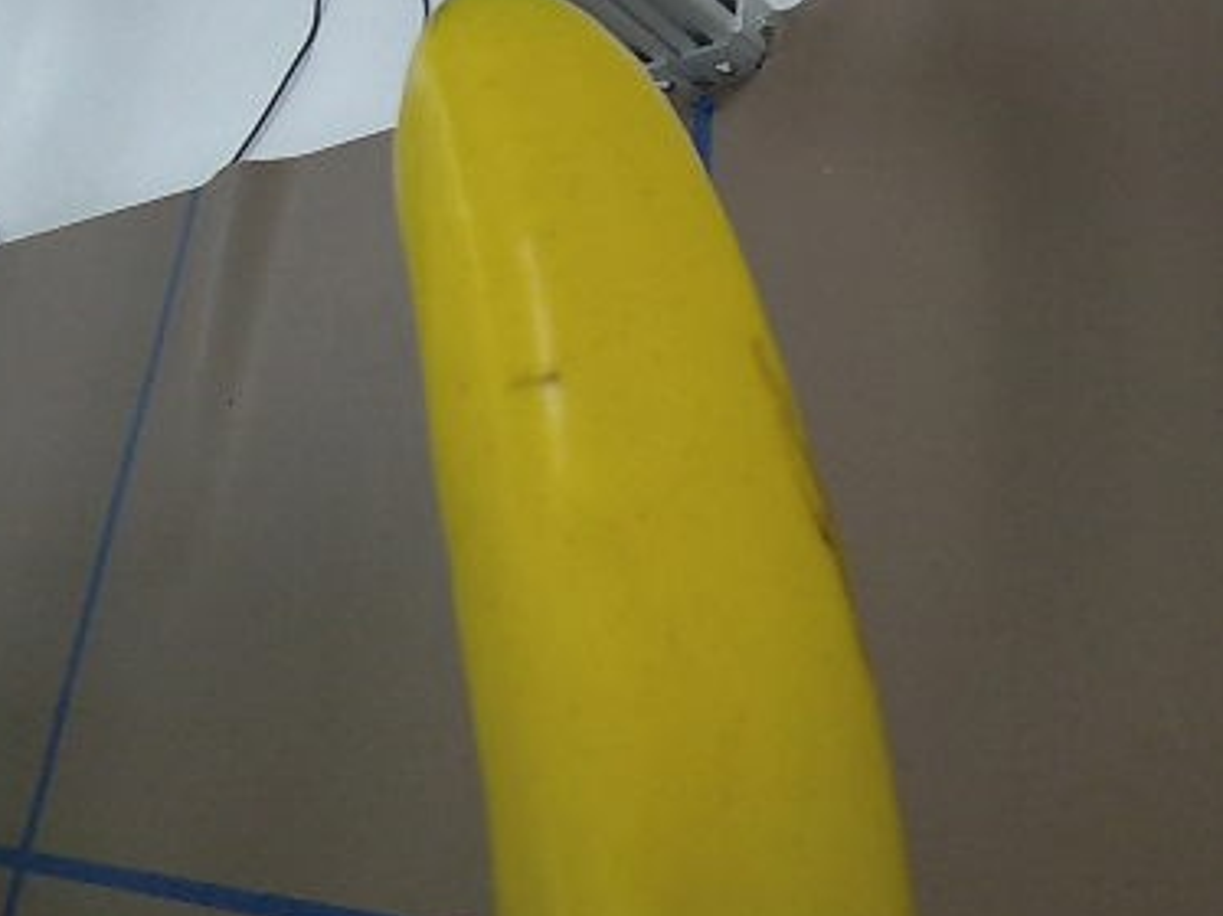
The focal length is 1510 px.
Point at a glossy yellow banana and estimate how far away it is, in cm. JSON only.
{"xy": [701, 875], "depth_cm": 12.9}
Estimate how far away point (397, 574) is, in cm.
69.6
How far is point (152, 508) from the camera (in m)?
0.84
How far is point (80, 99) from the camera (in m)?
1.36
